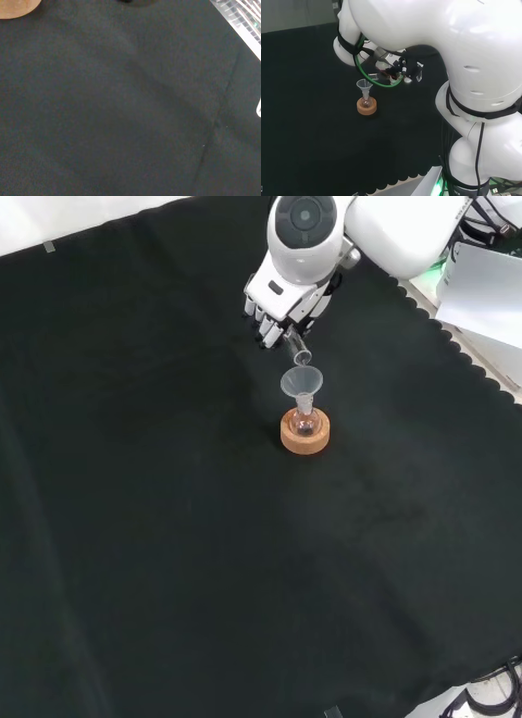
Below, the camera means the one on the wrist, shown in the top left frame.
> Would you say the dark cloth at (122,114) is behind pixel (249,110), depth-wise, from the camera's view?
no
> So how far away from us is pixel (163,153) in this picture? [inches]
9.7 in
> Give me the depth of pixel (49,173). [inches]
7.8 in
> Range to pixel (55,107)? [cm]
21.4 cm
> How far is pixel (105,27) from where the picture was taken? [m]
0.257 m
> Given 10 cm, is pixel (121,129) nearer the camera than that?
no
